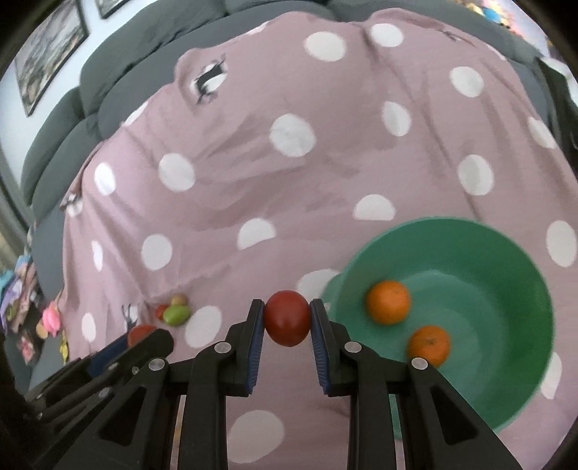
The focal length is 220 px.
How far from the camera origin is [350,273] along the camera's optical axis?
186 millimetres

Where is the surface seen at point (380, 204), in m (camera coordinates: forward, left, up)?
(0.340, -0.152, 0.072)

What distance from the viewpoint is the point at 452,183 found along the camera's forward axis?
0.914ft

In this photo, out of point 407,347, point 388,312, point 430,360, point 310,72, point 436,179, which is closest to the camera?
point 430,360

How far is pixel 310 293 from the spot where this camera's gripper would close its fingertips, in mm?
111

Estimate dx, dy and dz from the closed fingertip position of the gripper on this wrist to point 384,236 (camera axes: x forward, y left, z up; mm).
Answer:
(66, -89, 47)

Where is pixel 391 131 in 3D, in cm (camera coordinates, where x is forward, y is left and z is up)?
(32.2, -18.0, 20.3)

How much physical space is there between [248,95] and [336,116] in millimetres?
140

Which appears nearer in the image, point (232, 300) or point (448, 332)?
point (448, 332)

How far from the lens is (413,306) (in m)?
0.204

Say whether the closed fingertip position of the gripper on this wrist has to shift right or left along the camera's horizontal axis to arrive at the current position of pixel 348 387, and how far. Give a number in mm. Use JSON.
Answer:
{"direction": "right", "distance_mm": 20}

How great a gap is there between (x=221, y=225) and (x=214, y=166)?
4.23 inches

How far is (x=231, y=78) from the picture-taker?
0.268m

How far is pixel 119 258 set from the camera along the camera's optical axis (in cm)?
34.5

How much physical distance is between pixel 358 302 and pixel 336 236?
0.436 ft

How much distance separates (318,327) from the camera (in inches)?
3.71

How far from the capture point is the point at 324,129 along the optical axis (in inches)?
12.20

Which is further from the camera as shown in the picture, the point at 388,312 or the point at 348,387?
the point at 388,312

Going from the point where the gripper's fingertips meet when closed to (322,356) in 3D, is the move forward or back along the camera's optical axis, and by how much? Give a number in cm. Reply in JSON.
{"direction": "back", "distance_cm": 5.1}

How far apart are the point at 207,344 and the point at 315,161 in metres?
0.316

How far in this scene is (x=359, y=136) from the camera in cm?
32.4

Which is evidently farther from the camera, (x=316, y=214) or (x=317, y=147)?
(x=316, y=214)

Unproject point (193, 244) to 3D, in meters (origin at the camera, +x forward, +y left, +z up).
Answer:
(0.381, 0.173, 0.005)

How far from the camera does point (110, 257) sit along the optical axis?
1.151ft

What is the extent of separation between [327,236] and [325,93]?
22.5 cm

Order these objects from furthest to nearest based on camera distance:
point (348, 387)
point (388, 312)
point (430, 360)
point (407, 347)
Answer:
point (388, 312) > point (407, 347) > point (430, 360) > point (348, 387)

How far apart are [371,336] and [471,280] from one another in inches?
5.21
